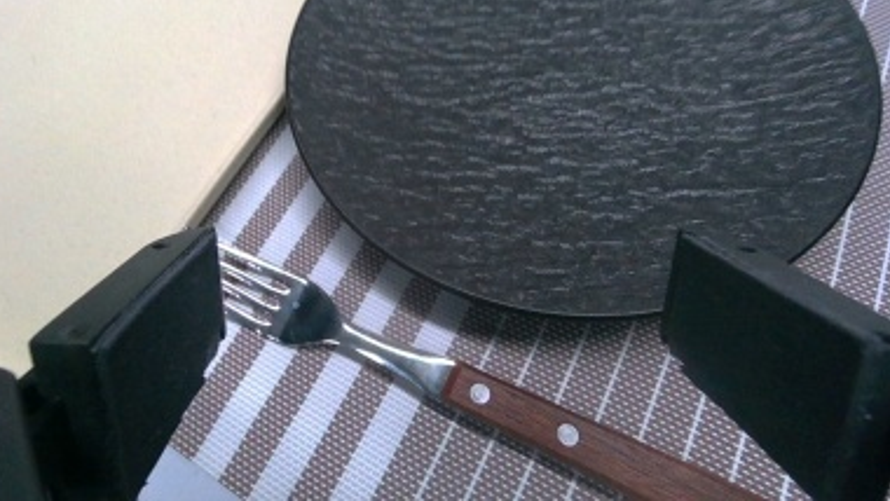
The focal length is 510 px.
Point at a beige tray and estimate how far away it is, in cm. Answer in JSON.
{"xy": [94, 50], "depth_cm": 24.8}
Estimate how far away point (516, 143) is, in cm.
19.0
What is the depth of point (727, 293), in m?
0.079
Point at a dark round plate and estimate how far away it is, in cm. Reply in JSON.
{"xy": [577, 97], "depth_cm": 19.6}
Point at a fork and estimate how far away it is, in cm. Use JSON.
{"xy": [277, 303], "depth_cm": 18.3}
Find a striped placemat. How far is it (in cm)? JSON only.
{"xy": [303, 429], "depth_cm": 16.6}
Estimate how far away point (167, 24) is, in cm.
24.9
